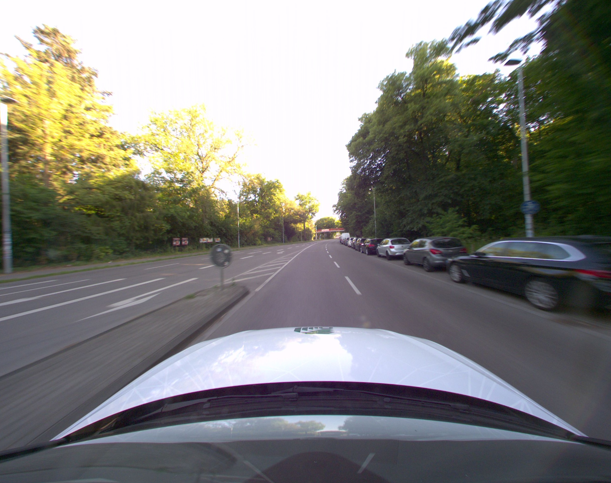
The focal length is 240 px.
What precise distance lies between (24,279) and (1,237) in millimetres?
3472

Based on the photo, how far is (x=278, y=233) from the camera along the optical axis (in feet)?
228

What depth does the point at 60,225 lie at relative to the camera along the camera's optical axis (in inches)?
664

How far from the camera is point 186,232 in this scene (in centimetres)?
3257

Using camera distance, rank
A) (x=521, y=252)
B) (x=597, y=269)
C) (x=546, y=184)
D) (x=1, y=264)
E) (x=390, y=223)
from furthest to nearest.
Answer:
(x=390, y=223) > (x=1, y=264) > (x=546, y=184) > (x=521, y=252) > (x=597, y=269)

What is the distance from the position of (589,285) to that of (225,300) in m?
7.06

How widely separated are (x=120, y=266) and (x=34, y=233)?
4.43 m

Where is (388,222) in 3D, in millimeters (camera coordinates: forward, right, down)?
(32347, 11385, -2526)

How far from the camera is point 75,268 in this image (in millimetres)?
15511

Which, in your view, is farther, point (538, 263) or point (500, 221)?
point (500, 221)

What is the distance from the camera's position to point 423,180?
23.6 m

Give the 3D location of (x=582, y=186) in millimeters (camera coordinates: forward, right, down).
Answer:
(7509, 9010, -1755)

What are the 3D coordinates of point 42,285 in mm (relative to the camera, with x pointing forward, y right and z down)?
(9430, -10134, 1652)

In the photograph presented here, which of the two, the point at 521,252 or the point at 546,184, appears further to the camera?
the point at 546,184

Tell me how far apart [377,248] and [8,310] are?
18.9 metres

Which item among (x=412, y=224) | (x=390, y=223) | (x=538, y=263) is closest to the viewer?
(x=538, y=263)

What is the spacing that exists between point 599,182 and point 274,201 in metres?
59.4

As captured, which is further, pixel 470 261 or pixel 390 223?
pixel 390 223

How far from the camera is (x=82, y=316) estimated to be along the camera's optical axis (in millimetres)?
5204

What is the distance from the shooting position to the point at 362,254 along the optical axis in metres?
21.5

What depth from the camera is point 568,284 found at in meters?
4.31

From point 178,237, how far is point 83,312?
22.7 metres

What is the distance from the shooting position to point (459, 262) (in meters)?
7.50
